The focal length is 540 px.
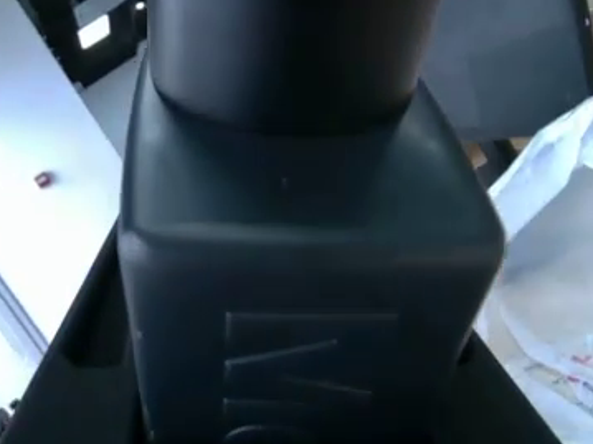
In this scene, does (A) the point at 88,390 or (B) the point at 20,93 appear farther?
(B) the point at 20,93

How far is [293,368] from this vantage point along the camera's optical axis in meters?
0.06

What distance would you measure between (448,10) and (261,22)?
0.71 m

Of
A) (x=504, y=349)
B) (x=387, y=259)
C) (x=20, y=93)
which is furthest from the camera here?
(x=20, y=93)

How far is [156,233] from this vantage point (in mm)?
50

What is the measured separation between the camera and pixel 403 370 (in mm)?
63

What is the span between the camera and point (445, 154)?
64 millimetres

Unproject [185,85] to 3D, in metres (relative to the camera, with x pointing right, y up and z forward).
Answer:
(-0.013, 0.016, 0.061)

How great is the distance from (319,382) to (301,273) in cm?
1.7

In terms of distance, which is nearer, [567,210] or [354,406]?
[354,406]

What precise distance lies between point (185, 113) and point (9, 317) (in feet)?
12.55

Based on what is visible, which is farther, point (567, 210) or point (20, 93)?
point (20, 93)

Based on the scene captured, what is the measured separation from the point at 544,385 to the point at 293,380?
41.0 cm

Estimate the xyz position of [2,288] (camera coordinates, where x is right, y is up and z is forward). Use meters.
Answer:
(-1.928, -0.437, 3.295)

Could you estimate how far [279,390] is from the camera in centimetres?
6.3

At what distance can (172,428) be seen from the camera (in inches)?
2.61

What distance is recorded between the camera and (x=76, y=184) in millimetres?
3356

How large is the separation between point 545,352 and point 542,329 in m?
0.03

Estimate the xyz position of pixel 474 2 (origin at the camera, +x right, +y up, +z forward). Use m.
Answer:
(0.195, 0.244, 0.637)

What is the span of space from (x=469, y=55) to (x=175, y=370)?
699 mm

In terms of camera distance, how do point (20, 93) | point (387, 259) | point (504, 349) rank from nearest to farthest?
point (387, 259)
point (504, 349)
point (20, 93)

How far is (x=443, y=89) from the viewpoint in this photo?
0.79 meters

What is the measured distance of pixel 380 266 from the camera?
53 millimetres
